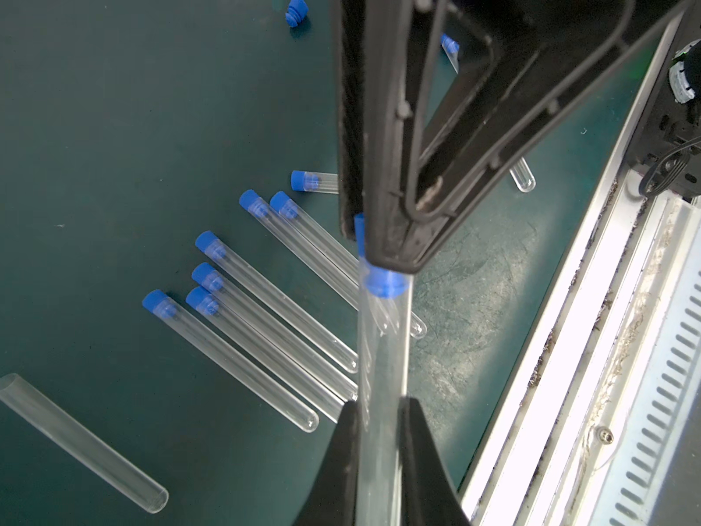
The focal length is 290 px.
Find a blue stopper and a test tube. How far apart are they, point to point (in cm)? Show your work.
Blue stopper: at (206, 276), depth ≈ 22.8 cm
Test tube: at (183, 322), depth ≈ 22.7 cm
Difference in the image plane ≈ 3.7 cm
Depth difference = 22.8 - 22.7 = 0.1 cm
Distance = sqrt(difference in the image plane^2 + depth difference^2) = sqrt(3.7^2 + 0.1^2) = 3.7 cm
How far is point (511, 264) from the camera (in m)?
0.242
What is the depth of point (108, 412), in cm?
21.7
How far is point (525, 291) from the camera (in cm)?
24.0
